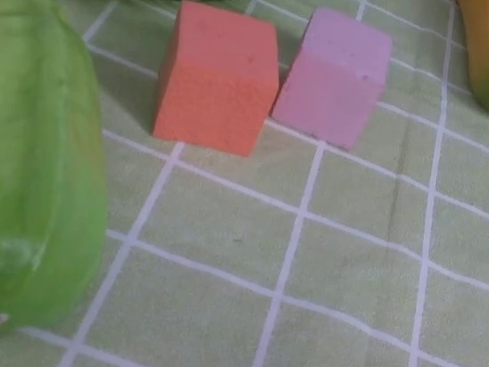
* **proximity winner the orange cube vs the gourd seen at [3, 203]:** the gourd
* **the orange cube measured width:** 3.9 cm
